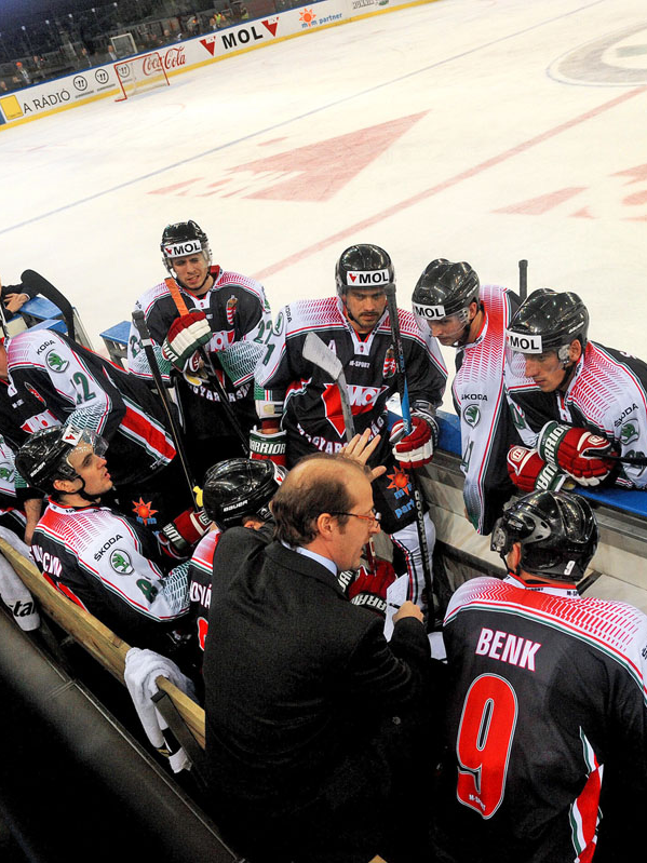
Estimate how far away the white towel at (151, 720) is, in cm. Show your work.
Edges: (140, 648), (188, 769)
True span ≈ 39.3 cm
Span in pixels = √((188 − 140)² + (769 − 648)²) = 130 px
Focal length ≈ 710 px
Depth = focal length × true span ÷ span in pixels = 710 × 39.3 ÷ 130 = 214.6 cm
